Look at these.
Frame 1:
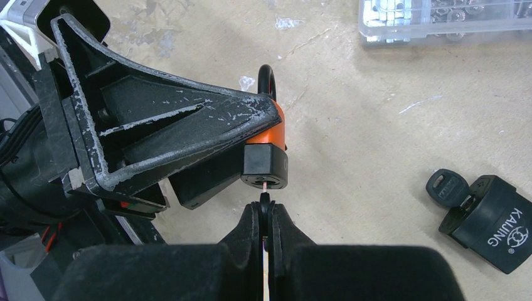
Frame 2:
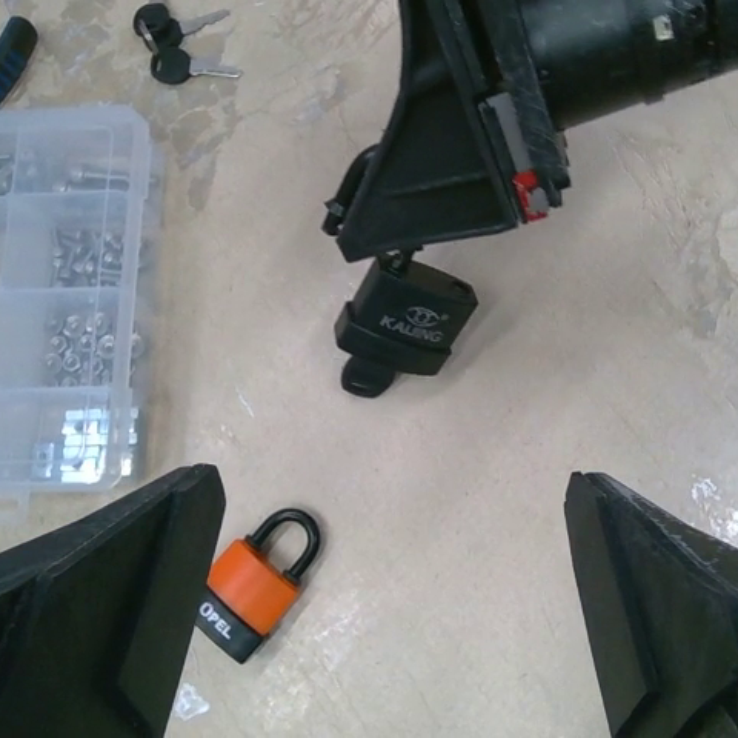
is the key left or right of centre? Left
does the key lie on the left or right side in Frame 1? Right
